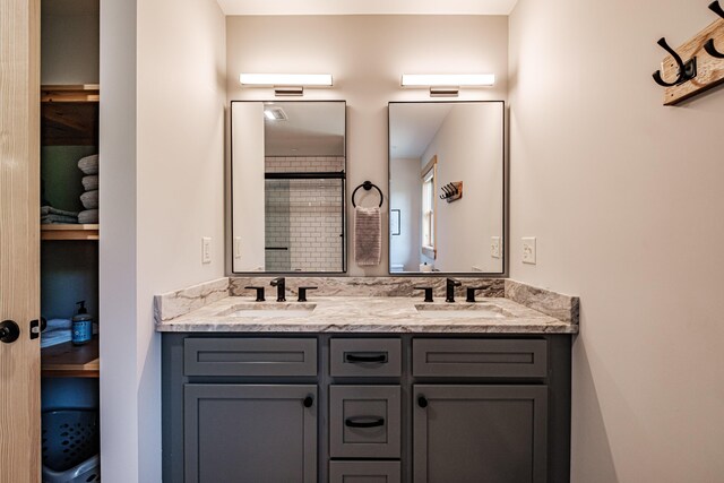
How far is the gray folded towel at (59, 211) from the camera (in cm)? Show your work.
Edge pixels: (40, 210), (76, 212)
True size: about 12.8 cm
Apparent size = sqrt((76 - 40)^2 + (212 - 210)^2) = 36 px
Focal length: about 350 px
Depth = focal length * true size / apparent size = 350 * 12.8 / 36 = 124.4 cm
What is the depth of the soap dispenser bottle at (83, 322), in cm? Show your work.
Edge pixels: (82, 300), (81, 345)
True size: about 16.8 cm
Apparent size = sqrt((82 - 81)^2 + (345 - 300)^2) = 45 px
Depth = focal length * true size / apparent size = 350 * 16.8 / 45 = 130.7 cm
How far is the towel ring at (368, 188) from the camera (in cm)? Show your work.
Edge pixels: (350, 196), (383, 196)
True size: about 18.5 cm
Apparent size = 383 - 350 = 33 px
Depth = focal length * true size / apparent size = 350 * 18.5 / 33 = 196.2 cm
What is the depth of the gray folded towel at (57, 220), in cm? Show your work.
Edge pixels: (40, 219), (77, 219)
True size: about 13.1 cm
Apparent size = 77 - 40 = 37 px
Depth = focal length * true size / apparent size = 350 * 13.1 / 37 = 123.9 cm
